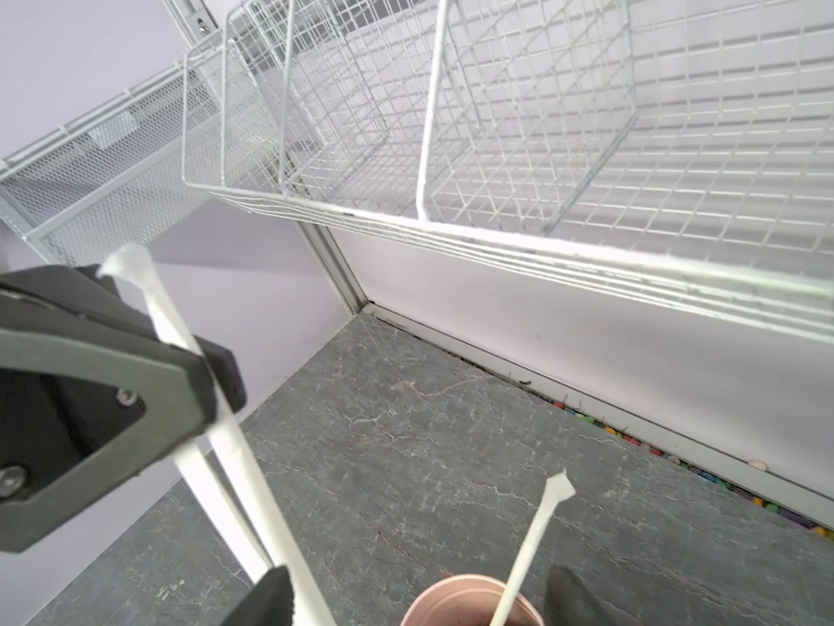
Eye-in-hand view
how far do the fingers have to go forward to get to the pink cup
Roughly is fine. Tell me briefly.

10 cm ahead.

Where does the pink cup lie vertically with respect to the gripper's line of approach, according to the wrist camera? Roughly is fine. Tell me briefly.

Approximately 16 cm down.

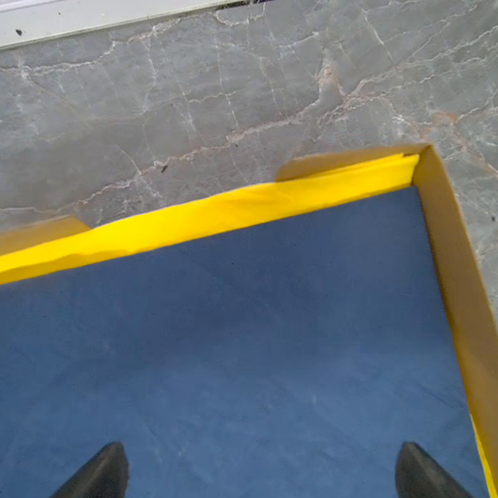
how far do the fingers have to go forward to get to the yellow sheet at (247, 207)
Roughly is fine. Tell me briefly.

8 cm ahead.

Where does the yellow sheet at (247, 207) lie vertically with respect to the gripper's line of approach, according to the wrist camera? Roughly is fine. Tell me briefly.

Approximately 5 cm up.

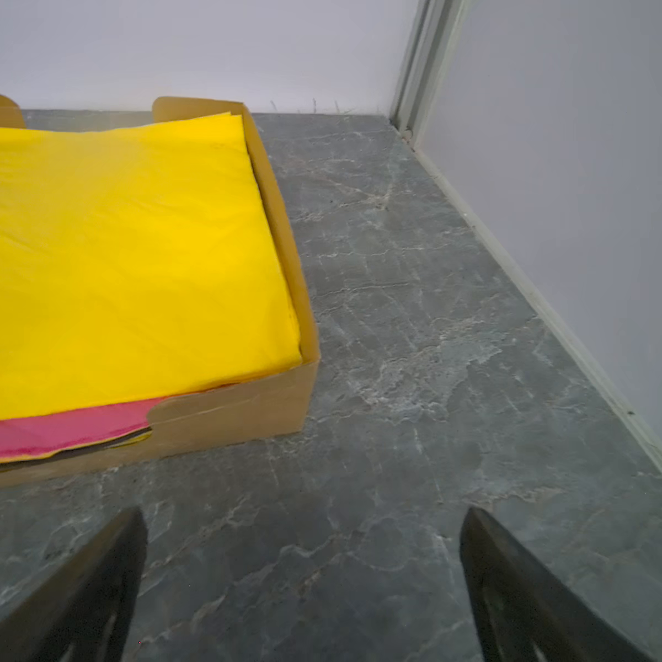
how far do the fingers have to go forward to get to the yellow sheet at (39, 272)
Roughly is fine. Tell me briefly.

10 cm ahead.

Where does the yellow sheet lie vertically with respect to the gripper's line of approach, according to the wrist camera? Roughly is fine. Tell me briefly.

Approximately 3 cm up.

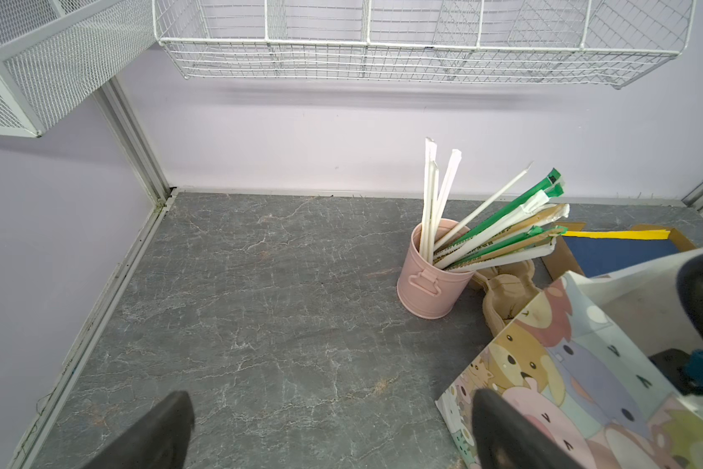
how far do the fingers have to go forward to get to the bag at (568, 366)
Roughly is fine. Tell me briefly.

6 cm ahead.

